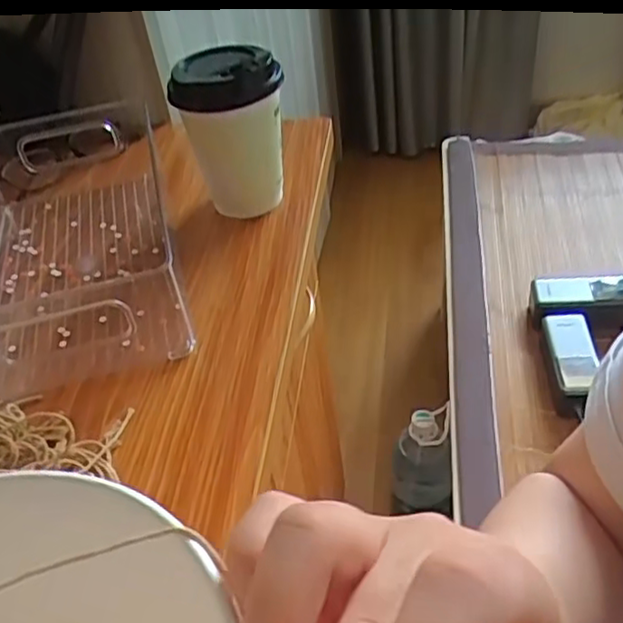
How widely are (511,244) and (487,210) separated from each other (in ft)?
0.242

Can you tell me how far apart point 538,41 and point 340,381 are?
93.0 centimetres

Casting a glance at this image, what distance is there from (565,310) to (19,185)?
660mm

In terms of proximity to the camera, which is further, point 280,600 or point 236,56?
point 236,56

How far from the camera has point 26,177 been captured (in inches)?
24.59

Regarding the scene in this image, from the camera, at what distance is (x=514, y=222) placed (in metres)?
1.049

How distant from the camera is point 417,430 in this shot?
92.9 centimetres

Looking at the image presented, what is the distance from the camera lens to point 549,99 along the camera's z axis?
179.7 cm

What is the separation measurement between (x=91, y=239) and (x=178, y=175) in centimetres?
11.2

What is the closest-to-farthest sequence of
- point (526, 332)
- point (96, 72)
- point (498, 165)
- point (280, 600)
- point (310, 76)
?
point (280, 600)
point (96, 72)
point (526, 332)
point (498, 165)
point (310, 76)

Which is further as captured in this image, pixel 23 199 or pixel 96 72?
pixel 96 72

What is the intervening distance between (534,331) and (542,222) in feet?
0.958

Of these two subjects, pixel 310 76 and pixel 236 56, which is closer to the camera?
pixel 236 56

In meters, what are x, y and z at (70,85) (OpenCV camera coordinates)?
(-0.233, -0.218, 0.643)

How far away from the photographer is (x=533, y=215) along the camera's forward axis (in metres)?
1.060

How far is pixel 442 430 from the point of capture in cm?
93.1

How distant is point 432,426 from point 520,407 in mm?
127

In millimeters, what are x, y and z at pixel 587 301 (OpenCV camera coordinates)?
(363, -13, 876)

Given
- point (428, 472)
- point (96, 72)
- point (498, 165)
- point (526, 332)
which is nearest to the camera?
point (96, 72)

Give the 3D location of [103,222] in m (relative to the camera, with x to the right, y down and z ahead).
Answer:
(-0.177, -0.076, 0.566)

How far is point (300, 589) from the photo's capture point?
15.2 cm

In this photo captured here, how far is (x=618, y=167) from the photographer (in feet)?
3.506

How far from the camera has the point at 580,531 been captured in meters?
0.344
